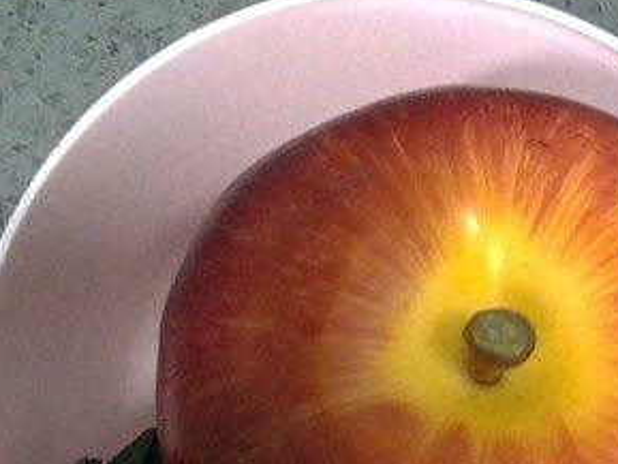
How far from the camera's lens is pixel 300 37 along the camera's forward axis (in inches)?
5.01

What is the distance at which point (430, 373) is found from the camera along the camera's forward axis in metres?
0.082

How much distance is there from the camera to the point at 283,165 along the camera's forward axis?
9.4cm

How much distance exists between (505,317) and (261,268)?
2.5 cm

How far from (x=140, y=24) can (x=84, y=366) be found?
0.083 m

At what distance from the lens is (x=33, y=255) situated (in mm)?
114

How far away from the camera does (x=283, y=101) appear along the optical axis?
0.432 ft

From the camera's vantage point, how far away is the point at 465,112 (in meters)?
0.093

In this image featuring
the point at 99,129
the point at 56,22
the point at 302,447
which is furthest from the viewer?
the point at 56,22

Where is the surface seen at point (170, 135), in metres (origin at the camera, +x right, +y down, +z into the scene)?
(-0.020, -0.014, 0.126)

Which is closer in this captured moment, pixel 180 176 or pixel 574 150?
pixel 574 150

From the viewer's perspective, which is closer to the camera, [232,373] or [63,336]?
[232,373]

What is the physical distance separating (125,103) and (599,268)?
0.222 ft

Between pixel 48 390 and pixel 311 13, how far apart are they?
0.211 feet

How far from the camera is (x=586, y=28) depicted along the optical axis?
0.127 metres

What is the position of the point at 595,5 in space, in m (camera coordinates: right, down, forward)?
(0.062, -0.049, 0.185)

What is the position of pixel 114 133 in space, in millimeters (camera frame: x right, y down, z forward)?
(-26, -13, 120)

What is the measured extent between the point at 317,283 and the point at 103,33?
0.368 feet

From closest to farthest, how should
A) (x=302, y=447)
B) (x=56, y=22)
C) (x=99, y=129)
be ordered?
(x=302, y=447)
(x=99, y=129)
(x=56, y=22)

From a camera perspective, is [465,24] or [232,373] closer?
[232,373]

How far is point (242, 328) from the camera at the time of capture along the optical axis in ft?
0.279

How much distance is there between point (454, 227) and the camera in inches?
3.39
